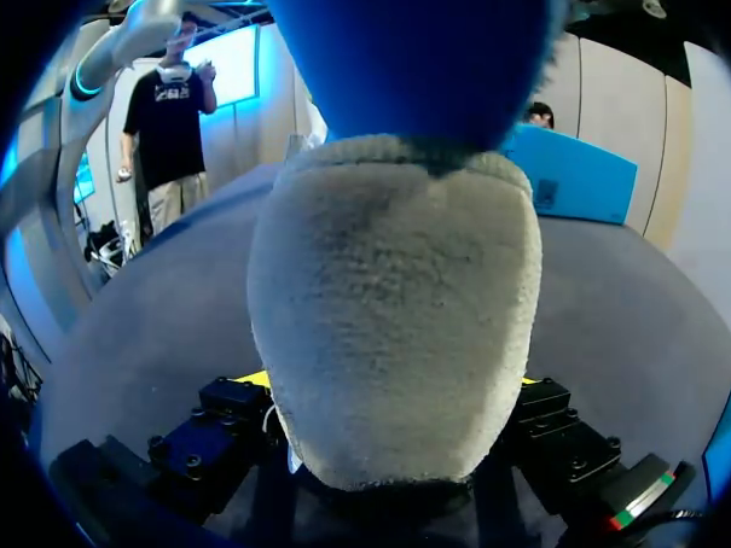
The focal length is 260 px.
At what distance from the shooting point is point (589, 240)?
10.25 inches

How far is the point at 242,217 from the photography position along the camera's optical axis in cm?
36.2

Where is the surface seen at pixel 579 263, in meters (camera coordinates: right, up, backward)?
(0.242, 0.012, -0.215)

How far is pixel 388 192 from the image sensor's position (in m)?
0.043

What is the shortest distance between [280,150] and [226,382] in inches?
79.98

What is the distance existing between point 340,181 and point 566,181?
1.396 ft

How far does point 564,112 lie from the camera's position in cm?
111.5

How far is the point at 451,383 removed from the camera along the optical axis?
0.153 ft

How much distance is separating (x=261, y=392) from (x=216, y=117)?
88.25 inches

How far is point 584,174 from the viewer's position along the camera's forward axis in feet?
0.914

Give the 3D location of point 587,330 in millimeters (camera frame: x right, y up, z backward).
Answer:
(173, -45, -139)

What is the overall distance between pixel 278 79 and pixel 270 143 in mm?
530

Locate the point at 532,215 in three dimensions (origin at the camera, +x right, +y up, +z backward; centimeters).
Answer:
(3.6, 1.3, -4.6)

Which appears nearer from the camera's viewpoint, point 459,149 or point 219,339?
point 459,149

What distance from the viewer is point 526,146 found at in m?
0.293

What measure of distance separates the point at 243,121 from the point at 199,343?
205.1cm

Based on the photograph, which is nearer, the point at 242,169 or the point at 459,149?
the point at 459,149

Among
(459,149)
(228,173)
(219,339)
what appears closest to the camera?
(459,149)

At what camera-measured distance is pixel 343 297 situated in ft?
0.149

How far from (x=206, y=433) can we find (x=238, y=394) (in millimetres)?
19

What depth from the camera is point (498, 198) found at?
0.043 m

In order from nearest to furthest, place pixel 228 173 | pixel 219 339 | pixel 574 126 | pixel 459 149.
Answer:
pixel 459 149
pixel 219 339
pixel 574 126
pixel 228 173
